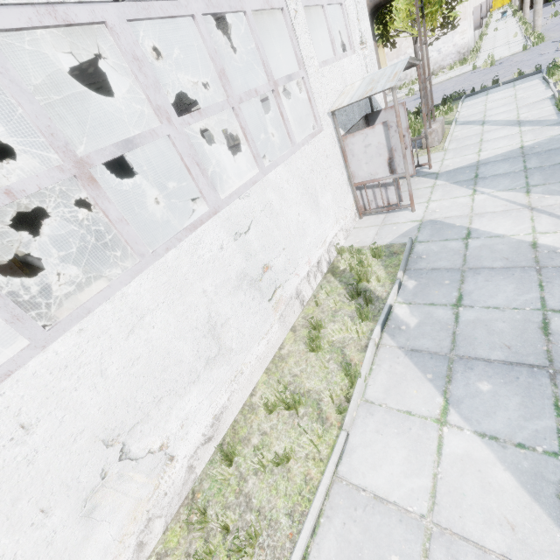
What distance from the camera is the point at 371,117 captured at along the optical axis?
8805 mm

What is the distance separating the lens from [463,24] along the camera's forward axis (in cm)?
2308

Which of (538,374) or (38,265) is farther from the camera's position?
(38,265)

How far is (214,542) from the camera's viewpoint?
322 centimetres

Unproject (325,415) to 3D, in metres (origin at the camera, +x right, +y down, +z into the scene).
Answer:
(0.63, 1.89, 3.92)

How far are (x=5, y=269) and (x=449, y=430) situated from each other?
9897 millimetres

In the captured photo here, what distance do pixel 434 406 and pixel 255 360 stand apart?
2.72 m

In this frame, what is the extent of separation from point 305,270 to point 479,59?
28765 mm

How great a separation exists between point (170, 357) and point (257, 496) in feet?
6.62

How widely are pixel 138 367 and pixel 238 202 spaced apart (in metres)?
2.77

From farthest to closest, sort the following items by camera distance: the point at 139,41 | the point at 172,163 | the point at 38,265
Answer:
the point at 172,163 → the point at 139,41 → the point at 38,265

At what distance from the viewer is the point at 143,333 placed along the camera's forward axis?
3322 millimetres

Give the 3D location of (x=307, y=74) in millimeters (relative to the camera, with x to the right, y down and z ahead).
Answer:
(603, -4491, 6129)

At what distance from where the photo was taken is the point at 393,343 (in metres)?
4.41

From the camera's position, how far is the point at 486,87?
46.4ft

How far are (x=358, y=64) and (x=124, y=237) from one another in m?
8.79

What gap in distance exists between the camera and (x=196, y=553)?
298 cm

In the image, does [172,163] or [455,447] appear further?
[172,163]

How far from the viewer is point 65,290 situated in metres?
8.07

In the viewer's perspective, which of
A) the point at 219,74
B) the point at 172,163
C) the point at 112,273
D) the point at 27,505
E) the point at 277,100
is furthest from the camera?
the point at 172,163

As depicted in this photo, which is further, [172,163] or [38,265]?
[172,163]

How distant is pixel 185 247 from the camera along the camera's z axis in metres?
3.75

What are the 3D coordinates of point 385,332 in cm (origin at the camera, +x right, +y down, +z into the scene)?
(175, 86, 465)
